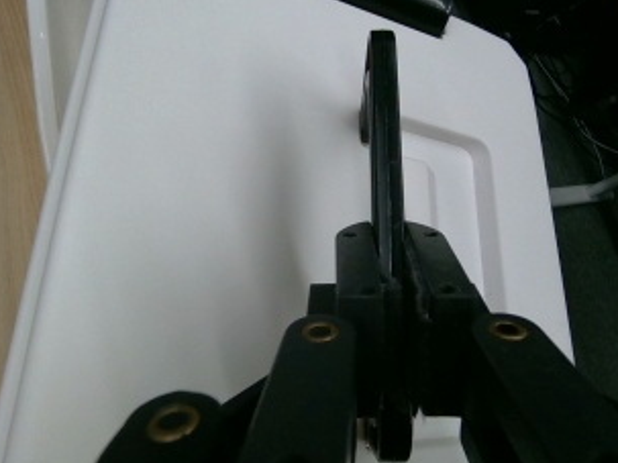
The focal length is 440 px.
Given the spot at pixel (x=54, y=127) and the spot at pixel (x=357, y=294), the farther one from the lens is the spot at pixel (x=54, y=127).
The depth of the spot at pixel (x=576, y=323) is one hundred twenty-eight centimetres.
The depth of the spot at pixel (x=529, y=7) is one hundred thirty-seven centimetres.
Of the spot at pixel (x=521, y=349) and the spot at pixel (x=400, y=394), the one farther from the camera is the spot at pixel (x=400, y=394).
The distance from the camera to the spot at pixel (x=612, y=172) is one hundred fifty-seven centimetres.
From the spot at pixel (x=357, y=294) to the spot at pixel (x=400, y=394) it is two centimetres.
